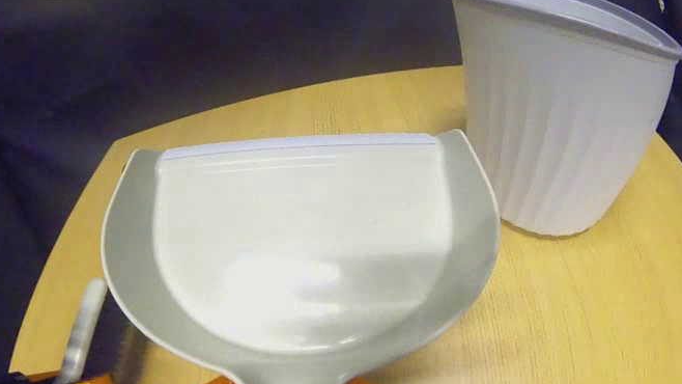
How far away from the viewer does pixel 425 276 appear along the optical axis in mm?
157

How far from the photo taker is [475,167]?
164 millimetres

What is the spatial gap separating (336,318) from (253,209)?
7.8 centimetres

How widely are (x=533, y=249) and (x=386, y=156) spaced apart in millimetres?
169

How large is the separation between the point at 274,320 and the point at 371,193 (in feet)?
0.292

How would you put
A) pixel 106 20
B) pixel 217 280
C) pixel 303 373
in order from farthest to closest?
pixel 106 20 > pixel 217 280 > pixel 303 373

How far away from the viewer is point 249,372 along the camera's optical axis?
108 millimetres

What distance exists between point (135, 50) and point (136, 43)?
1.7 cm

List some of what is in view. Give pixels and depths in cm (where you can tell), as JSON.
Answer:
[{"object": "white ribbed garbage bin", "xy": [556, 126]}, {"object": "pale dustpan", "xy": [296, 245], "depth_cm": 16.5}]

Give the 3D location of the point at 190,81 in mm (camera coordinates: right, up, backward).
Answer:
(-255, 230, -514)

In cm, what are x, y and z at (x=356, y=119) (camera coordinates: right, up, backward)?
(2.1, 10.4, -41.3)

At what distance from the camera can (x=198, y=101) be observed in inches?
21.18

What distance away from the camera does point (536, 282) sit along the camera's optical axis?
0.224 metres

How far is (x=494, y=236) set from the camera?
0.138 meters

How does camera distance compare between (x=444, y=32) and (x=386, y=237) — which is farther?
(x=444, y=32)

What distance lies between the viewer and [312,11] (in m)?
0.443

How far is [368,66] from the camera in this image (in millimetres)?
514

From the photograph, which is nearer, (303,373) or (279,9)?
(303,373)
